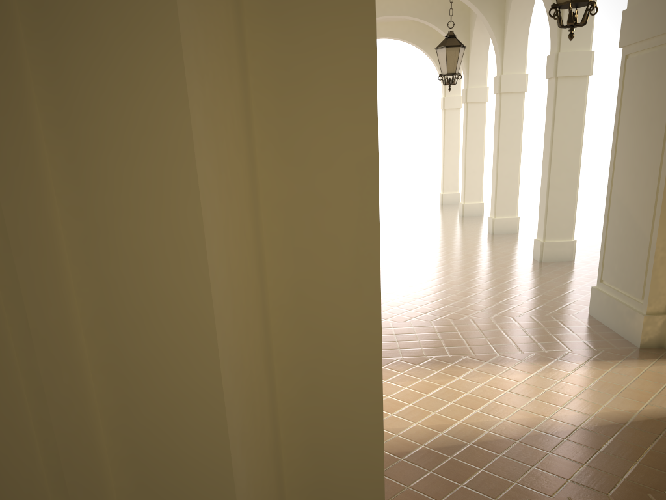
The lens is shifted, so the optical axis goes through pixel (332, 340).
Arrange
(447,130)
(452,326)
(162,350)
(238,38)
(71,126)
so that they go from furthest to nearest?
(447,130), (452,326), (238,38), (162,350), (71,126)

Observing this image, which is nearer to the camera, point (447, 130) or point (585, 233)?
point (585, 233)

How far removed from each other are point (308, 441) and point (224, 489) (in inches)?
43.1

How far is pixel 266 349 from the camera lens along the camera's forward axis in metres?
2.14

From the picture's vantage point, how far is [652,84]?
6.65 metres

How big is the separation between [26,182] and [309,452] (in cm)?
172

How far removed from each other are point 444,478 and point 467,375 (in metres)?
2.18

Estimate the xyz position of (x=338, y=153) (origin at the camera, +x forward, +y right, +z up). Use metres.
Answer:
(2.11, 0.02, 0.69)

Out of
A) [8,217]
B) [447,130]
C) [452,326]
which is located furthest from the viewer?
[447,130]

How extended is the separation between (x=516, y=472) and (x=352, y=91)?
11.7 ft

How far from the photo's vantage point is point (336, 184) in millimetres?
2148

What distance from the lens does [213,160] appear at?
134 cm

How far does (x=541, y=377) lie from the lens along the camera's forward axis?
6396mm

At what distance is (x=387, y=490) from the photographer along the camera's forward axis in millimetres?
4488

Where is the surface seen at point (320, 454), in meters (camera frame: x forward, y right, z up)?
(2.53, -0.05, -0.50)

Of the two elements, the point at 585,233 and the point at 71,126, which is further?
the point at 585,233

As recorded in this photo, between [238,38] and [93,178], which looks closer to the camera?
[93,178]

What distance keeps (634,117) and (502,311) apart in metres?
3.12

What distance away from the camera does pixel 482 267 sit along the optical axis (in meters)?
11.8

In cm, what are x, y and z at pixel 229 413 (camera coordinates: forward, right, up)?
(140, -25, -18)

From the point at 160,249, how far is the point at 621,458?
4.66 meters

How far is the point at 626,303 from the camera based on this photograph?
7.48 m

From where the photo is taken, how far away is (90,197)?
119cm
